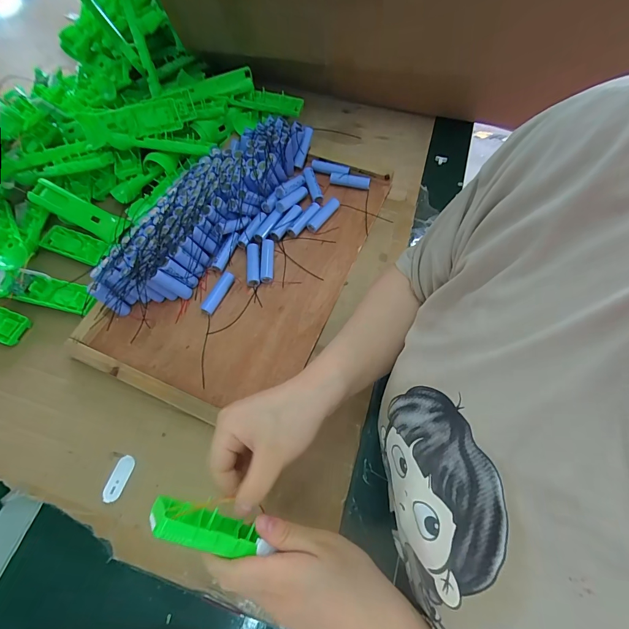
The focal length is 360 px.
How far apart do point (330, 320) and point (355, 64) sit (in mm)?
456

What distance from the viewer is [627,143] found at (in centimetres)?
17.8

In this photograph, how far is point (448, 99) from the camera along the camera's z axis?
0.665 meters

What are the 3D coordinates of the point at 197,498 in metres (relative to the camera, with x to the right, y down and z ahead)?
(-0.133, 0.208, 0.401)

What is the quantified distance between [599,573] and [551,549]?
0.021 metres

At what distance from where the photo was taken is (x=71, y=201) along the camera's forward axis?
553 mm

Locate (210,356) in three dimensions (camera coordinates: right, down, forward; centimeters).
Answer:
(-13.7, 5.5, 46.9)

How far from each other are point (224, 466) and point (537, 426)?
0.223 meters

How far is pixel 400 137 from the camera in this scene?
654mm

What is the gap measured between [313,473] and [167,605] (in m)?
0.194

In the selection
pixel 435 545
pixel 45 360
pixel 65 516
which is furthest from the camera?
pixel 45 360

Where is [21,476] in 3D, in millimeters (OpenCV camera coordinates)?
(-341, 188, 414)

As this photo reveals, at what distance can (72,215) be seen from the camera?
1.814ft

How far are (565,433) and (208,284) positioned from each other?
455mm

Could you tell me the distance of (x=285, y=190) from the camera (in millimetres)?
553

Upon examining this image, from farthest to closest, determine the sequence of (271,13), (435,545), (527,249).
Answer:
1. (271,13)
2. (435,545)
3. (527,249)

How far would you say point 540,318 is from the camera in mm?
201

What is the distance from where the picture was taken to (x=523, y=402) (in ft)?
0.654

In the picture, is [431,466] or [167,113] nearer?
[431,466]

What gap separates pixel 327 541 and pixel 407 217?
471 millimetres

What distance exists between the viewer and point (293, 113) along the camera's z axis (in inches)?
24.57

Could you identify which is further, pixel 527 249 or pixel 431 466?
pixel 431 466

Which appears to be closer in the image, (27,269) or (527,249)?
(527,249)
